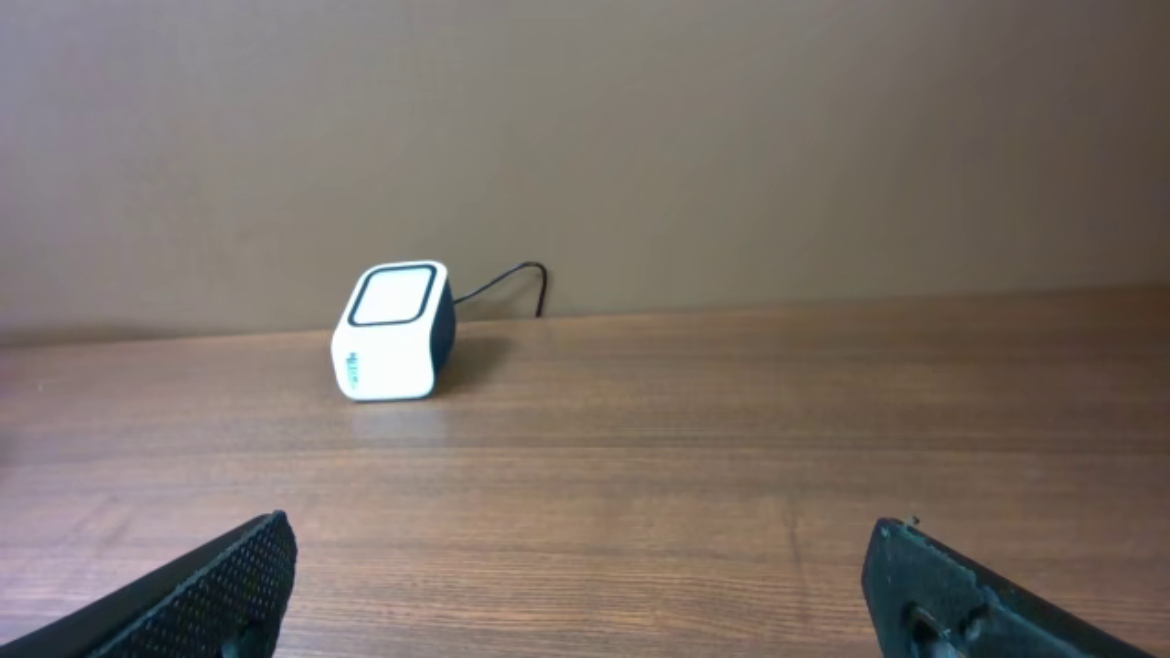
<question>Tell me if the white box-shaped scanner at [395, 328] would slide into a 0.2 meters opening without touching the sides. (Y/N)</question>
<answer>Y.</answer>
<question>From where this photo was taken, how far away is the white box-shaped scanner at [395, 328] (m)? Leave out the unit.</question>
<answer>0.501</answer>
